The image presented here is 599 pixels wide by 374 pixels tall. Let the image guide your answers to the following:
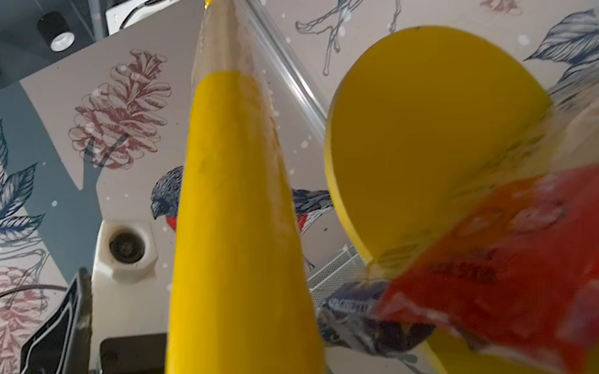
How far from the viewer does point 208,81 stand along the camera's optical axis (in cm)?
11.2

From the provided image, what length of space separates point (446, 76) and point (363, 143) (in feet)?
0.286

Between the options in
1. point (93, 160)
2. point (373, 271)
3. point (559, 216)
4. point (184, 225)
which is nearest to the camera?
point (184, 225)

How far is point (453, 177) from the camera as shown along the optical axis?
1.056 feet

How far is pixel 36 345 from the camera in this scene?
0.173 m

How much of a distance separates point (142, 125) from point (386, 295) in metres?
0.698

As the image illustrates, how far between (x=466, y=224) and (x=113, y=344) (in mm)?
173

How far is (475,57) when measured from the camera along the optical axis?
356mm

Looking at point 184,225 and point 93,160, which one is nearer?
point 184,225

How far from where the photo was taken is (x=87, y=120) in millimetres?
757

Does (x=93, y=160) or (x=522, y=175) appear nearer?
(x=522, y=175)

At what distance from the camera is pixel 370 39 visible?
72.8cm

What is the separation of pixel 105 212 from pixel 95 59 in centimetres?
27.7

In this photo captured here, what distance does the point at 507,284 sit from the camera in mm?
148

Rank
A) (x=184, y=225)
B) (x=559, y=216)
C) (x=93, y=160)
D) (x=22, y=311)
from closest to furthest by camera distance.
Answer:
1. (x=184, y=225)
2. (x=559, y=216)
3. (x=22, y=311)
4. (x=93, y=160)

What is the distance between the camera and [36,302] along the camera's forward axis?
2.172 ft

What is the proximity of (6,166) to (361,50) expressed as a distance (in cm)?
62.9

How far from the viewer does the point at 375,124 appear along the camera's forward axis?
0.313m

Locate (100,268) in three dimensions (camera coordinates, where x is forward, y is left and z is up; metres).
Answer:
(0.237, 0.114, -0.044)

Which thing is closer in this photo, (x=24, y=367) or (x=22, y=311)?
(x=24, y=367)

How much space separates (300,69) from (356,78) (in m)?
0.594

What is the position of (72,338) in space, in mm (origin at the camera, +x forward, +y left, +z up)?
(140, 78, -48)

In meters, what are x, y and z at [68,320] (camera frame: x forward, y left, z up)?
(0.159, 0.090, -0.049)
